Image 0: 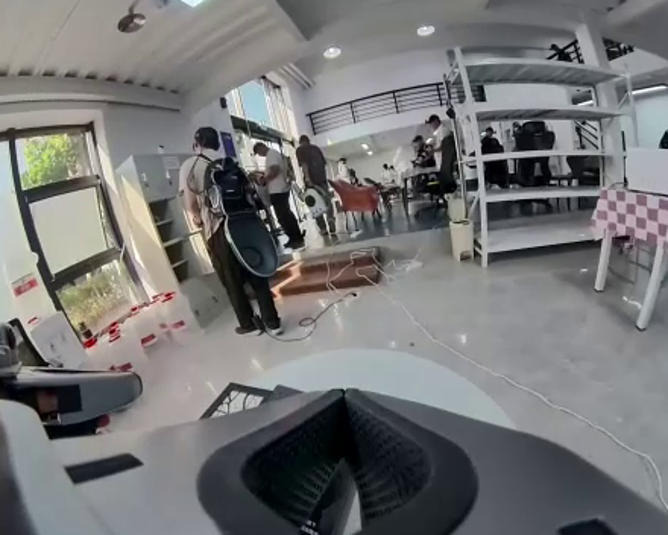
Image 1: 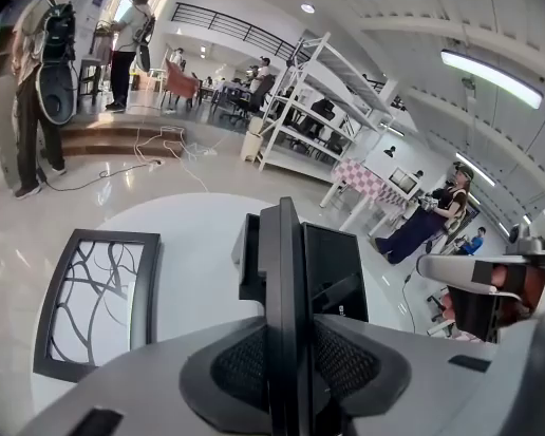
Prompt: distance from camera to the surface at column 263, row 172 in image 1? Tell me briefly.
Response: Estimated at 2.21 m.

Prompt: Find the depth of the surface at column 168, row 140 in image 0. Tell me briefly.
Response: It's 2.37 m away.

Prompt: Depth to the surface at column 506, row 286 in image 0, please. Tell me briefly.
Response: 1.51 m from the camera.

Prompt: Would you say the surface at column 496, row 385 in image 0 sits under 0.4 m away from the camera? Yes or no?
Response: No.

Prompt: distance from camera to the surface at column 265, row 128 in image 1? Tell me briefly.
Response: 2.28 m, roughly.

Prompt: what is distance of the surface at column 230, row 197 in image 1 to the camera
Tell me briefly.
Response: I'd say 0.30 m.

